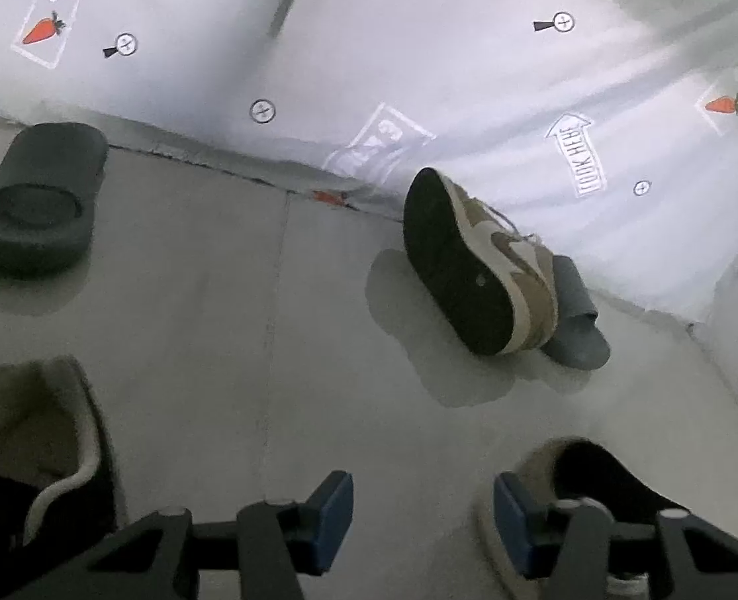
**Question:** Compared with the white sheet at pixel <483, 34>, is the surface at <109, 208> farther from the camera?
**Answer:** No

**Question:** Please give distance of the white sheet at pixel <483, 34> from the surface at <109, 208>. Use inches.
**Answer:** approx 17.1 inches

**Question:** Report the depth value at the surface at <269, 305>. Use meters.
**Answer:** Around 0.394 meters.

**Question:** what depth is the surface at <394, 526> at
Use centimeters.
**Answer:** 27.2 centimeters or so.

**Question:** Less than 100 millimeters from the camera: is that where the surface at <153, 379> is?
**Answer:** No

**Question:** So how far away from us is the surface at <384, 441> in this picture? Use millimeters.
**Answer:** It's about 324 millimeters away.

